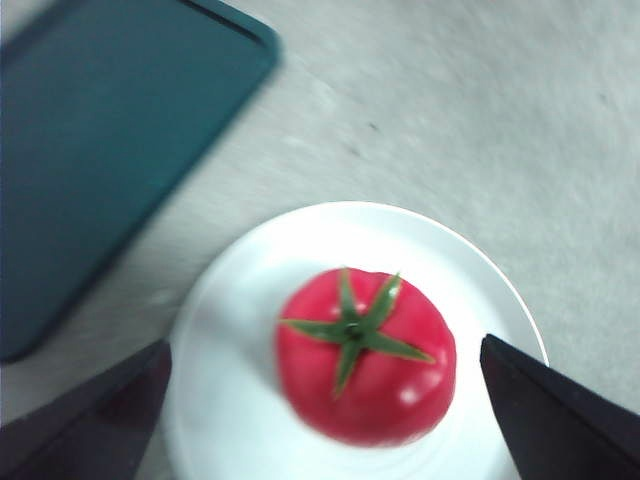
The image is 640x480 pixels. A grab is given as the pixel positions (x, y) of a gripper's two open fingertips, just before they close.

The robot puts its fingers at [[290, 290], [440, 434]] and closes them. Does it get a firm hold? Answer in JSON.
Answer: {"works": true}

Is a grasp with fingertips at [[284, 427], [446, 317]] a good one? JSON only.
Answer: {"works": true}

